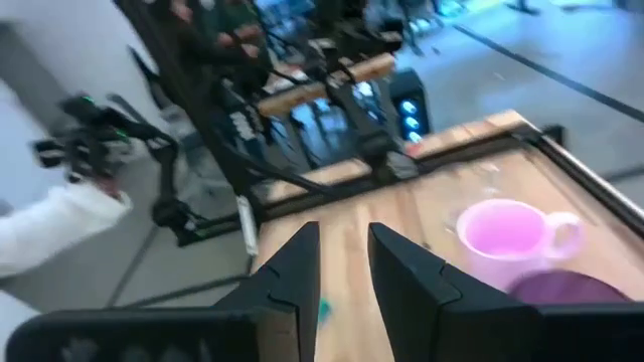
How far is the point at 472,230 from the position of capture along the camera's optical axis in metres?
0.38

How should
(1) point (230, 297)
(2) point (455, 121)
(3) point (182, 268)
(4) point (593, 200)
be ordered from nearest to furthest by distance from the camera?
(1) point (230, 297) → (4) point (593, 200) → (3) point (182, 268) → (2) point (455, 121)

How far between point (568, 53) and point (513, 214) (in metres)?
3.31

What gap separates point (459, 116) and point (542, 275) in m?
2.62

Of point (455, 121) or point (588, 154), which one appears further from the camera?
point (455, 121)

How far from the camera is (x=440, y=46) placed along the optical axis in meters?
4.05

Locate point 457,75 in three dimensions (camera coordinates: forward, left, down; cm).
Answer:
(323.7, -135.7, -103.5)

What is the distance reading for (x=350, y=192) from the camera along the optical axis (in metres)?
0.88

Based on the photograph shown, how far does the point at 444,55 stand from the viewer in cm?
377.4

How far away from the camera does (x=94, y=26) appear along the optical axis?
3.44 m

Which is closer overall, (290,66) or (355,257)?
(355,257)

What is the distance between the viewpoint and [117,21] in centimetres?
342.6

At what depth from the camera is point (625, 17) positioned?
294.9 centimetres

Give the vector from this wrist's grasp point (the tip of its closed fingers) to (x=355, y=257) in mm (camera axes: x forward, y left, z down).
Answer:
(598, -65, 149)

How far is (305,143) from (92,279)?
2.11 meters

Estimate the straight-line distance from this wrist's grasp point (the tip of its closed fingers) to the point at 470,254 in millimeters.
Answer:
291

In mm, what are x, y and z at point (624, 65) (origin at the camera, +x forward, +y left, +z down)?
(2386, -2231, -839)

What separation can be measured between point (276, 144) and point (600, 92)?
2263 mm

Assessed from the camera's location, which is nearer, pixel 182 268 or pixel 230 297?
pixel 230 297

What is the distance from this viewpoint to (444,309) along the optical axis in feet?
0.20

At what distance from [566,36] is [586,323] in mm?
4049

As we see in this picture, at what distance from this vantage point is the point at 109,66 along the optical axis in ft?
11.94

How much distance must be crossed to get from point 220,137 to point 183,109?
0.336 ft

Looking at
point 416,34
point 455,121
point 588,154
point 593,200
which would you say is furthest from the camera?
point 416,34

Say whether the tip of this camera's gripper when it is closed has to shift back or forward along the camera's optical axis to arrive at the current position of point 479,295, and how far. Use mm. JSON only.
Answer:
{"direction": "back", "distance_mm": 46}

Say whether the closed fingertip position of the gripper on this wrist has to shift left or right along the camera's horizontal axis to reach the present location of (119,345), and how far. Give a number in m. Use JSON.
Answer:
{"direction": "left", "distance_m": 0.033}

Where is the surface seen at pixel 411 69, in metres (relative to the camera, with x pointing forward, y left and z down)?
(2.447, -0.677, -0.826)
